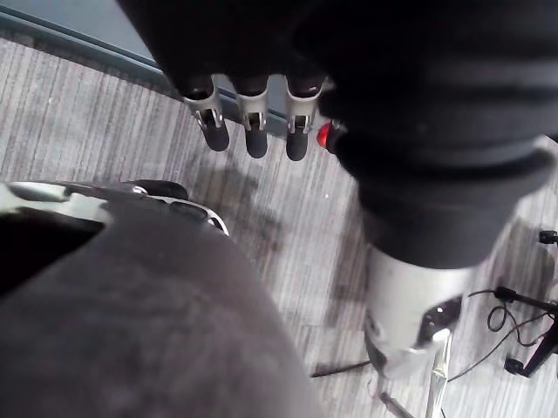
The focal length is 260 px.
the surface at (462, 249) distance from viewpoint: 7.1cm
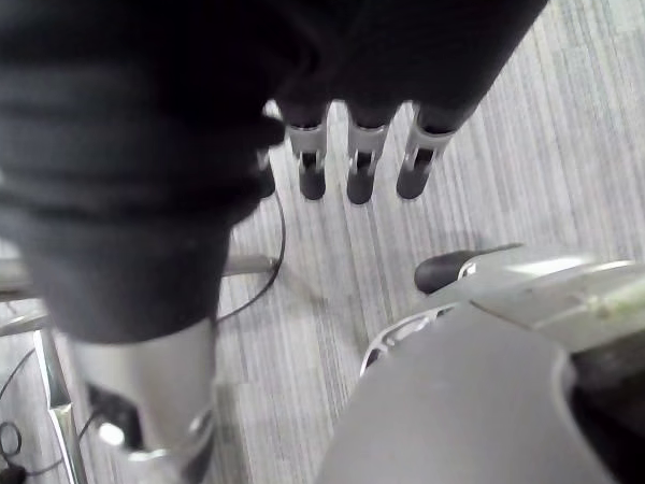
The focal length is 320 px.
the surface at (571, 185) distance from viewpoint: 53.5cm
